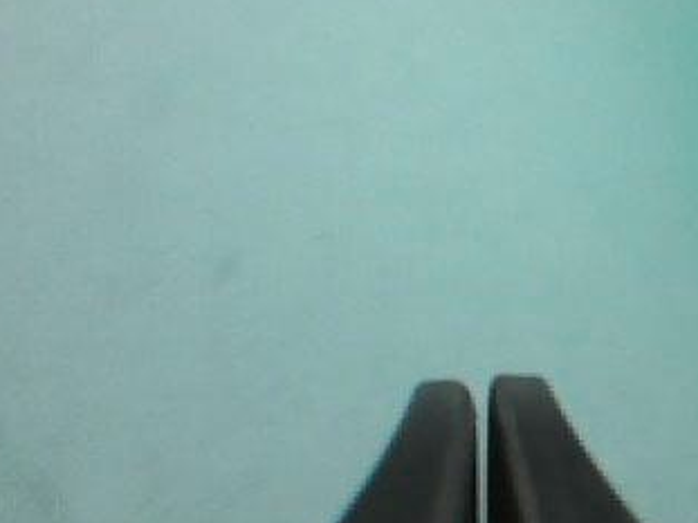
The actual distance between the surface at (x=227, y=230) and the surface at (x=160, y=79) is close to 5 centimeters.
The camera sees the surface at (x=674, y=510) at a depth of 36 centimeters.
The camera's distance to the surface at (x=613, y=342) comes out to 38 centimeters.
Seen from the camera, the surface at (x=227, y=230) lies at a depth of 33 centimeters.
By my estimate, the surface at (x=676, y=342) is 40 centimeters from the camera.
